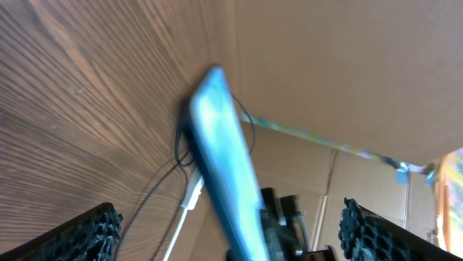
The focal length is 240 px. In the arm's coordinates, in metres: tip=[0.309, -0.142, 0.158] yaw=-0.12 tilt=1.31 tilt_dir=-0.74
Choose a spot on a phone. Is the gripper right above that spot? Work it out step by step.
Phone: pixel (210, 122)
Going straight down, the gripper lands at: (229, 214)
Gap right in the picture ≈ 0.023 m, ignoring height (the point only appears left of the landing spot because of the viewpoint)
Gap up in the picture ≈ 0.026 m
Picture right, in the arm's axes = (cos(yaw), sin(yaw)) = (cos(-0.12), sin(-0.12)) = (0.993, -0.120)
Picture up, in the arm's axes = (-sin(yaw), cos(yaw)) = (0.120, 0.993)
Move = gap right × picture right + gap up × picture up = 0.023 × (0.993, -0.120) + 0.026 × (0.120, 0.993) = (0.026, 0.023) m
New position = tip + move = (0.309, -0.142) + (0.026, 0.023) = (0.335, -0.119) m
Length of the move = √(0.026² + 0.023²) = 0.035 m
Lined up (within 0.02 m)? 0.035 ≥ 0.02, so no
